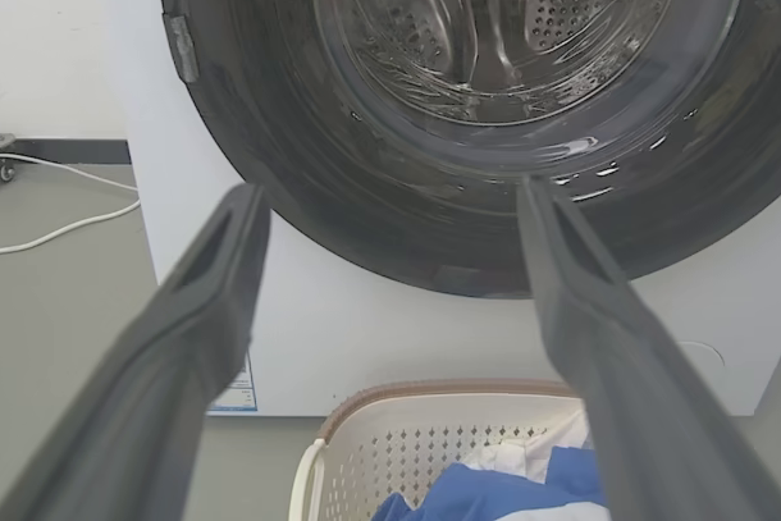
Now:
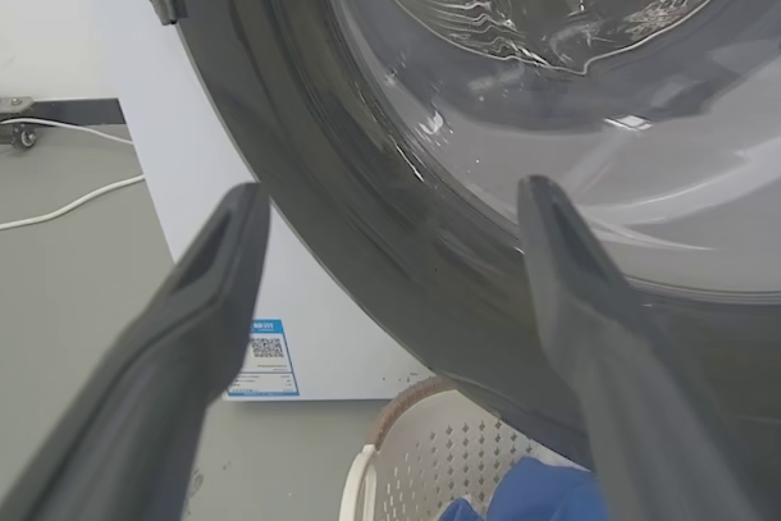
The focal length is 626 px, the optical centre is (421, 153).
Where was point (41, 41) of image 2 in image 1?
[30, 82]
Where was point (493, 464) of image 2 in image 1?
[427, 470]
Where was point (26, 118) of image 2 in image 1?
[7, 153]
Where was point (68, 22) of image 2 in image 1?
[58, 66]
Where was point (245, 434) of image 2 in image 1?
[205, 447]
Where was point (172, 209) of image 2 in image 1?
[160, 233]
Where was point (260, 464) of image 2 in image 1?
[218, 473]
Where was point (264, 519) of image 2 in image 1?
out of view
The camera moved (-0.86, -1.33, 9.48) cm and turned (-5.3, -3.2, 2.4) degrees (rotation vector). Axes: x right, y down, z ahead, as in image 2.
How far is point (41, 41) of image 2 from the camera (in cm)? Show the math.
Same point in image 1: (30, 82)
Lens distortion: small
Without the rotation = (30, 82) rotated by (5.3, 3.2, -2.4) degrees = (68, 41)
Disparity in x = 68 − 41 = 27 px
Pixels from centre = 68 − 421 = -353 px
Depth = (focal length × move right − pixels from centre × move ahead) ÷ disparity = (626 × (-0.86) − (-353) × 9.48) ÷ 27 = (-538.36 − (-3346.44)) ÷ 27 = 2808.08 ÷ 27 = 104.0 cm
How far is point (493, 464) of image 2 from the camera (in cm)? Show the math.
Same point in image 1: (427, 470)
Lens distortion: small
Without the rotation = (427, 470) rotated by (5.3, 3.2, -2.4) degrees = (473, 400)
Disparity in y = 400 − 464 = -64 px
Pixels from centre = 400 − 153 = 247 px
Depth = (focal length × move down − pixels from centre × move ahead) ÷ disparity = (626 × (-1.33) − 247 × 9.48) ÷ (-64) = (-832.58 − 2341.56) ÷ (-64) = -3174.14 ÷ (-64) = 49.6 cm
